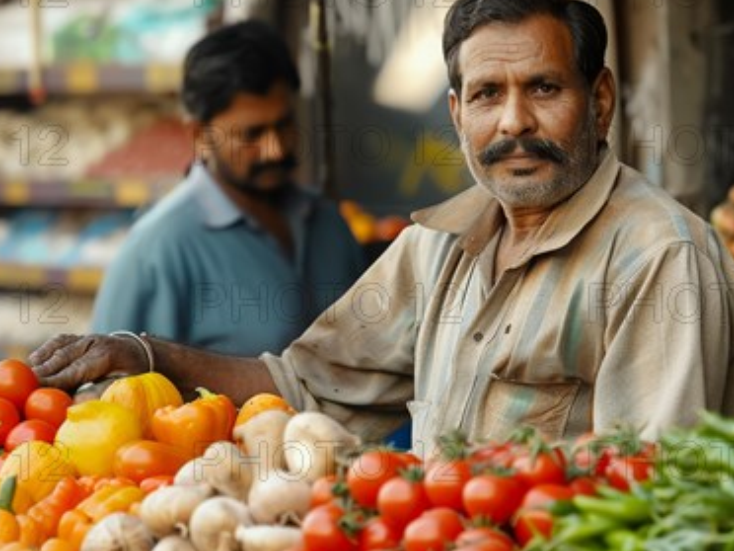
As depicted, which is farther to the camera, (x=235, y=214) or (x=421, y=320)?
(x=235, y=214)

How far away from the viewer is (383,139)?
7532 mm

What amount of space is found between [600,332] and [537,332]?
152 millimetres

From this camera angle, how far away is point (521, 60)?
12.0 ft

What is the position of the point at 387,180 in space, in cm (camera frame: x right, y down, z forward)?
(9, -41, 755)

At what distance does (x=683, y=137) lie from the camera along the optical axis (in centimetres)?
631

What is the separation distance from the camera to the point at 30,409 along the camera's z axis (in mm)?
3738

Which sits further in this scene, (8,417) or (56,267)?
(56,267)

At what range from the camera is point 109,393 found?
3.68 metres

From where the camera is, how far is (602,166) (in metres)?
3.73

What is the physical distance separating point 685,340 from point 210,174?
290 cm

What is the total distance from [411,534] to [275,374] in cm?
156

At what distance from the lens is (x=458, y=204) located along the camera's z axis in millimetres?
3990

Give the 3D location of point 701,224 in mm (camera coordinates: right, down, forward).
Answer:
(692, -106, 3613)

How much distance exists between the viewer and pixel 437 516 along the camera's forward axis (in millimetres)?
2701

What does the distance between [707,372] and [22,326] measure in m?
5.95

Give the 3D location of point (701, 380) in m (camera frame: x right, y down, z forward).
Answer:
(0.63, 0.20, 3.29)

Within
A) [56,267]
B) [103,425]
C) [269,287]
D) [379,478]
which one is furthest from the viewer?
[56,267]

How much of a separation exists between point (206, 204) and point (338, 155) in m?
1.68

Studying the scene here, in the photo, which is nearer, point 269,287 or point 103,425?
point 103,425

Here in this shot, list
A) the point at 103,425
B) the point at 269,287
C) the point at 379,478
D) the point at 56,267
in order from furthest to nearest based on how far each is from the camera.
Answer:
the point at 56,267
the point at 269,287
the point at 103,425
the point at 379,478

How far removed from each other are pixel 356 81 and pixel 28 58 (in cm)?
175

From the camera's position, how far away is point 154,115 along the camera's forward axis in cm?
852
